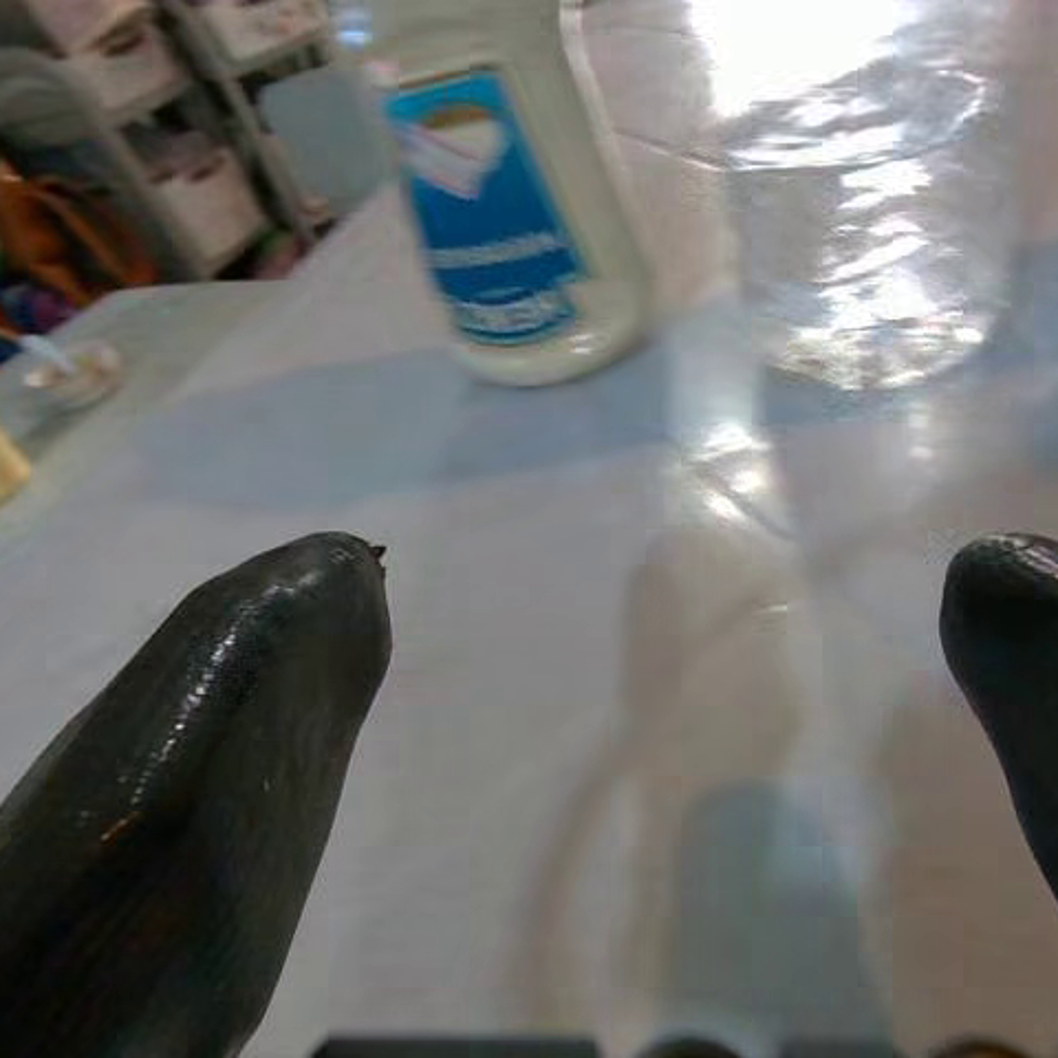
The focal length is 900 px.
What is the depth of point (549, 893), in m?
0.142
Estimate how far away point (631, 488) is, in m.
0.210
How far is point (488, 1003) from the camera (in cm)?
13.2
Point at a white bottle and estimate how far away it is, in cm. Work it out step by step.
Position in the image: (512, 199)
Opposite edges: (409, 209), (604, 147)
Span in pixels = √((604 − 409)² + (209 − 147)²) = 205 px
True span ≈ 4.9 cm
Distance from the camera = focal length × true span ÷ span in pixels = 900 × 4.9 ÷ 205 = 21.5 cm
